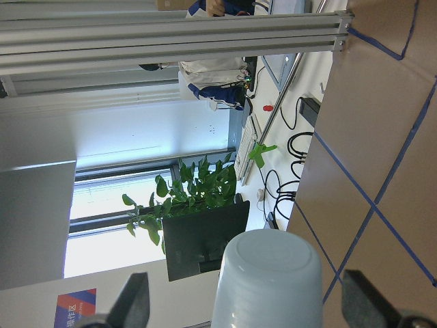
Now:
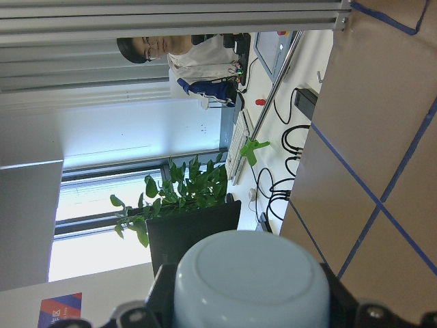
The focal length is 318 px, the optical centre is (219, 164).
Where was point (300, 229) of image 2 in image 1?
[304, 227]
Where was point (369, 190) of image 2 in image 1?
[364, 193]
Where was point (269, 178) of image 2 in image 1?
[276, 180]
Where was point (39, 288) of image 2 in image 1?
[55, 284]
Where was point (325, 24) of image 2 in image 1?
[324, 47]
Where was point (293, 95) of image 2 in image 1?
[298, 103]
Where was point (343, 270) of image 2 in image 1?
[343, 265]
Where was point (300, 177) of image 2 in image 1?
[305, 180]
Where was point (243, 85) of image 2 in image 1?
[251, 91]
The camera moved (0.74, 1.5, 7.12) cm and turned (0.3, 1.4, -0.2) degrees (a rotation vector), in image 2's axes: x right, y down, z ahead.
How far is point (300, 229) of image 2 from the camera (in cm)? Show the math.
In image 1: (304, 227)
Lens distortion: small
With the camera's turn undone = (304, 227) rotated by (-0.3, -1.4, 0.2) degrees = (296, 229)
Parallax in x = 296 − 300 = -4 px, too small to triangulate
Depth ≈ 79.9 cm
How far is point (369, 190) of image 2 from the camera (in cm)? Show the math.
In image 1: (364, 193)
Lens distortion: small
With the camera's turn undone = (364, 193) rotated by (-0.3, -1.4, 0.2) degrees = (355, 195)
Parallax in x = 355 − 369 = -14 px
Pixels from centre = 355 − 219 = 136 px
Depth = (focal length × move right − pixels from centre × move ahead) ÷ parallax = (318 × 0.74 − 136 × 7.12) ÷ (-14) = (235.32 − 968.32) ÷ (-14) = -733 ÷ (-14) = 52.4 cm
